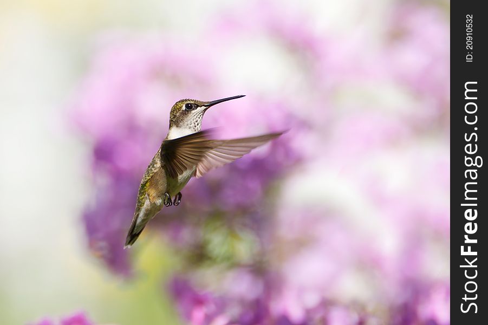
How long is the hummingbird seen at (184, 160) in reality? It comes to about 8.0 centimeters.
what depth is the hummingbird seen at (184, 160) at Its depth is about 40.2 centimeters.
